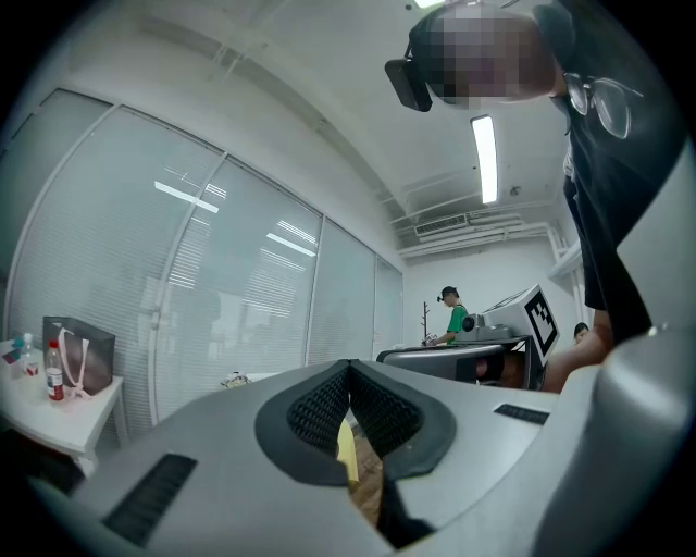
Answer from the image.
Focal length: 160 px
Which of the point at [374, 231] and the point at [377, 146] is at the greater distance from the camera?
The point at [374, 231].
Estimate the camera's range to the point at [231, 222]. I need it in meters.
0.97 m.
Give me the range from the camera to the point at [451, 193]. I need it in meters.
2.34 m.
Camera distance of the point at [241, 250]? I need it in meters.
1.03 m.
dist the point at [374, 231] to the point at [451, 193]? I need it in meters.
1.53 m.
